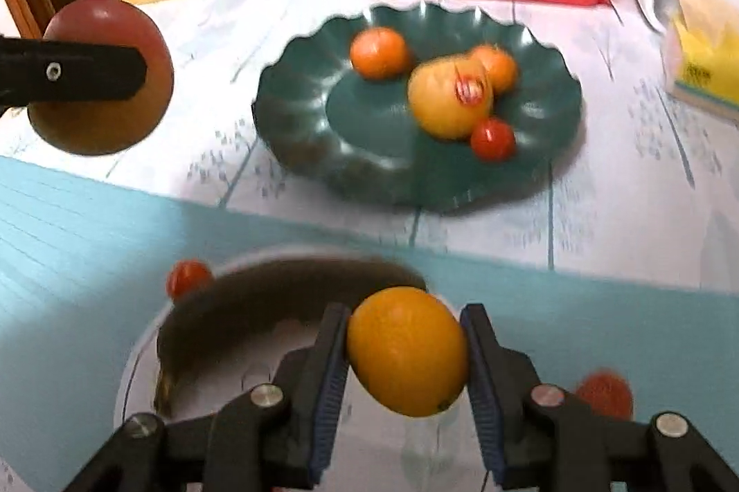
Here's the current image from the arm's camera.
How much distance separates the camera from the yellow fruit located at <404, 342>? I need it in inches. 3.7 in from the camera.
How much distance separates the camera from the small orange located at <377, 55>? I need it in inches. 12.2 in from the camera.
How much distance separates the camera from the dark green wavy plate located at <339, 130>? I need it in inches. 11.8 in from the camera.
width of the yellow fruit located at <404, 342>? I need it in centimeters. Around 2.8 cm, I'd say.
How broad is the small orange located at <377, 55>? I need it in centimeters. About 4.5 cm across.
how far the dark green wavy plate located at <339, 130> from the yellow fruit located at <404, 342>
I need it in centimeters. That's roughly 22.8 cm.
